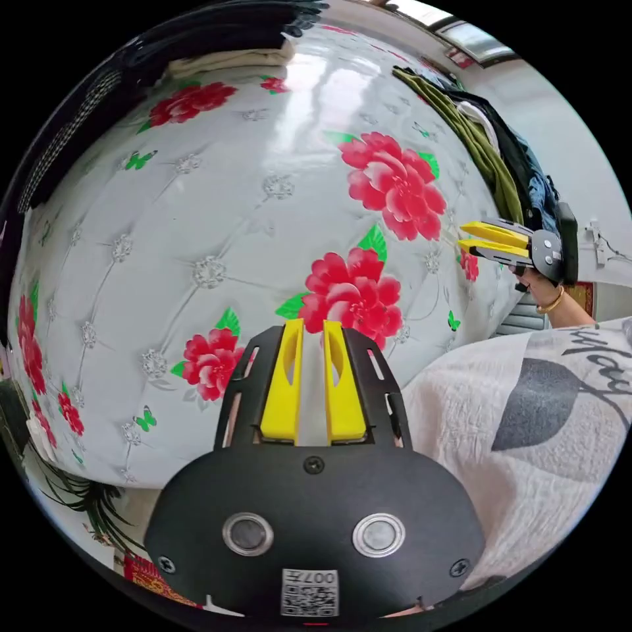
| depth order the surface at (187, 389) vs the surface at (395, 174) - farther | The surface at (395, 174) |
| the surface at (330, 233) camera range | 18.7 centimeters |
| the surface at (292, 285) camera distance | 18.3 centimeters |
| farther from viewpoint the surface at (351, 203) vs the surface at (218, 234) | The surface at (351, 203) |
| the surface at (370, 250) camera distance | 20.2 centimeters |
